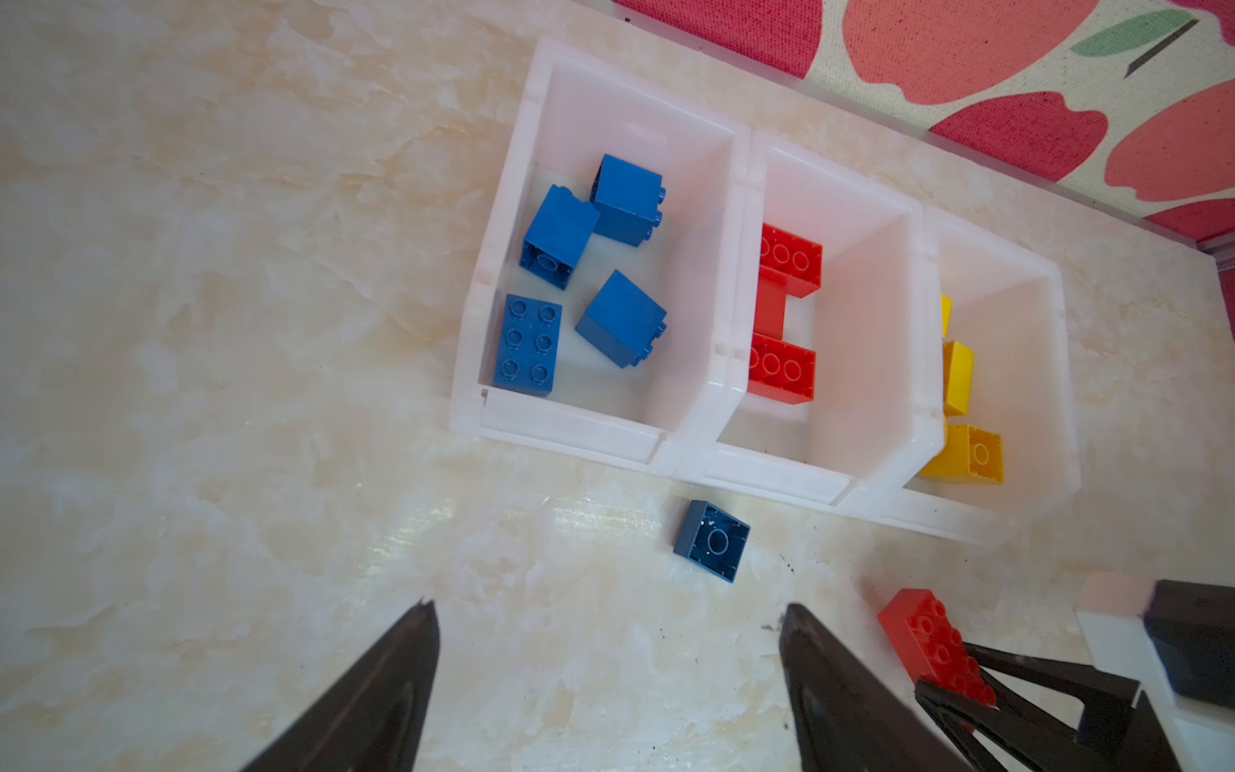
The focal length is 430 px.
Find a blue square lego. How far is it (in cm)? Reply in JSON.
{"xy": [559, 231], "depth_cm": 24.0}
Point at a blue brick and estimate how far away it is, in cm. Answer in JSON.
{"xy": [525, 363], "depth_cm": 23.3}
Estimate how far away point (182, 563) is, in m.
0.19
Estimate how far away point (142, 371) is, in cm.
20.2
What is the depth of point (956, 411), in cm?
30.2
